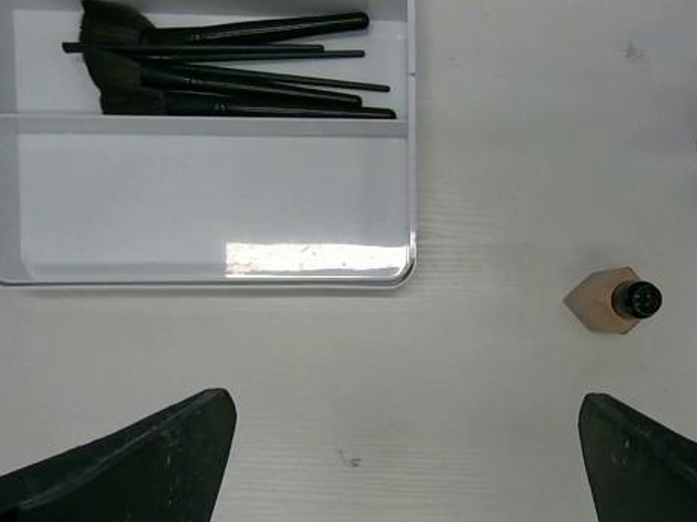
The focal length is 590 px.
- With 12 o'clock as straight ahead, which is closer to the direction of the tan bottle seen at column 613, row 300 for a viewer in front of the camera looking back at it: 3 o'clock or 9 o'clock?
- 9 o'clock
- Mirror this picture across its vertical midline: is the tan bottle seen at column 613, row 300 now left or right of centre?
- left
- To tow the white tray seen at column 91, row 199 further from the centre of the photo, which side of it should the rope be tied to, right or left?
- left
